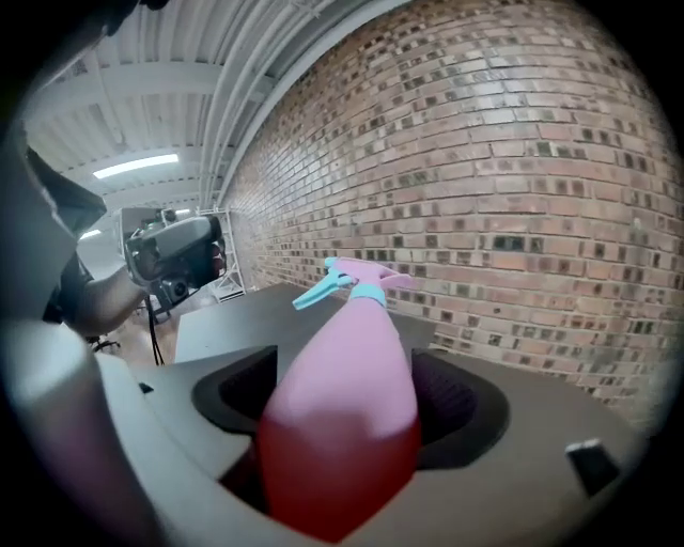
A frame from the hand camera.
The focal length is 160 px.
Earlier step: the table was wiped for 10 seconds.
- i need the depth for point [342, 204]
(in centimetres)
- 81.3cm
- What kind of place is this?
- It is an indoor room with a brick wall and a white ceiling.
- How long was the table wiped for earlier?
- 10 seconds
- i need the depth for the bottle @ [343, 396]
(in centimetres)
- 5.0cm
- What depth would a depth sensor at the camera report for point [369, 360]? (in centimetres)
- 6.1cm
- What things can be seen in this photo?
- Spray bottle, gripper, tabletop, brick wall, ceiling light
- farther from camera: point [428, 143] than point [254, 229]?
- no
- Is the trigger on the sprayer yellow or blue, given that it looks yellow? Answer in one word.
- Blue
